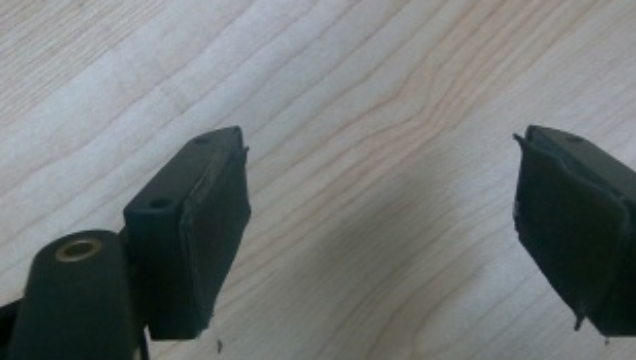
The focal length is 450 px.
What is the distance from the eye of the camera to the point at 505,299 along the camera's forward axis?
0.133 m

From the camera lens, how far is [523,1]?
0.138m

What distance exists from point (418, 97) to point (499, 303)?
2.68 inches

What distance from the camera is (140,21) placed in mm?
147

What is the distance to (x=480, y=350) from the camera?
0.132 m

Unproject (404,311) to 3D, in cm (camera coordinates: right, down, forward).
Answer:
(2.6, 4.0, 13.5)

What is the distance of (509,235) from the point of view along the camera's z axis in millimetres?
134

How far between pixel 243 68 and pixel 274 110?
0.017 m

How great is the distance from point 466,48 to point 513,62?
0.016 metres

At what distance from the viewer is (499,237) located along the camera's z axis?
0.440 feet

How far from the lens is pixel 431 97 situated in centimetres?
13.8

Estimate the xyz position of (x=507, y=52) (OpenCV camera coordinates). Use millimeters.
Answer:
(61, -41, 138)

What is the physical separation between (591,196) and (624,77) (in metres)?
0.085

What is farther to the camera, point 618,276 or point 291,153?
point 291,153

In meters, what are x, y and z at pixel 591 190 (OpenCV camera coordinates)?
(0.048, 0.002, 0.075)

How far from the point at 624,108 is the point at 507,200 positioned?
49 mm

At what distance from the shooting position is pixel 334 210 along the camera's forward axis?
138mm

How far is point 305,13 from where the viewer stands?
14.3 cm

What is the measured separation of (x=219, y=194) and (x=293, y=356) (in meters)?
0.070

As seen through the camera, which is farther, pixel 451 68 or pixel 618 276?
pixel 451 68
